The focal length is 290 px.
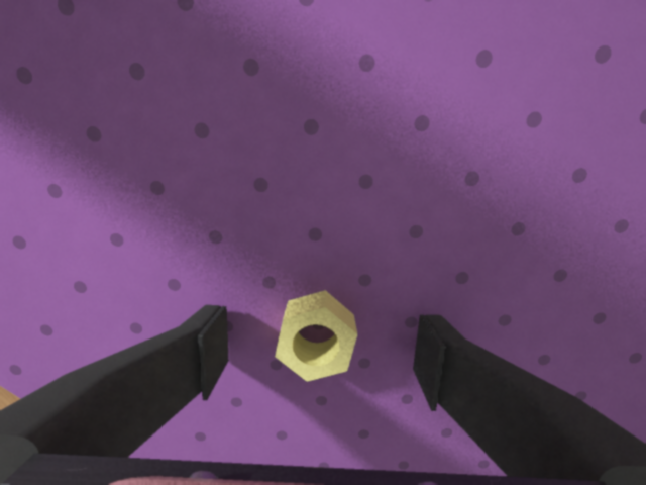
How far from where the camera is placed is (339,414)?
122mm

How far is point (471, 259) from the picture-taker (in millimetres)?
103

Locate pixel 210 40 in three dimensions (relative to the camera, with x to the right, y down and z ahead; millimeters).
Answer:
(-34, -61, 87)

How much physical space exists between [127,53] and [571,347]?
18.8cm

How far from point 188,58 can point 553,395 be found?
5.23 inches

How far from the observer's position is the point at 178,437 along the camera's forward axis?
125mm

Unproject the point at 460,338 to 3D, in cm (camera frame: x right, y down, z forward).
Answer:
(4.3, 3.0, 8.9)

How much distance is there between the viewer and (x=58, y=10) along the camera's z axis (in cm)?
8.5

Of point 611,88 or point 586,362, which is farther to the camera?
point 586,362

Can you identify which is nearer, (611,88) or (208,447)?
(611,88)

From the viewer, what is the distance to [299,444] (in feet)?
0.412

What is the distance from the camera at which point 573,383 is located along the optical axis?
0.382 feet

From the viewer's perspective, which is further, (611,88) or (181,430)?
(181,430)

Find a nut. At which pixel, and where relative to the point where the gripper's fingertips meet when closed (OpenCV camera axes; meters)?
[316,353], offset (-0.002, 0.005, -0.001)

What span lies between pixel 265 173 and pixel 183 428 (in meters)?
0.116

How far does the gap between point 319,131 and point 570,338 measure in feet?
0.406

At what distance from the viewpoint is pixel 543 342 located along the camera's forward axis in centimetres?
11.2

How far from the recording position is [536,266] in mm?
104
